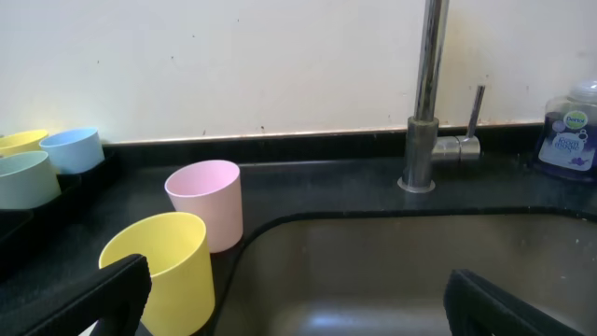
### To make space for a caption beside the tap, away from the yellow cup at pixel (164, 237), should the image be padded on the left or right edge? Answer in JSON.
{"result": "right"}

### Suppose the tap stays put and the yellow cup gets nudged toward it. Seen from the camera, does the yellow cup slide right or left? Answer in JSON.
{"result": "right"}

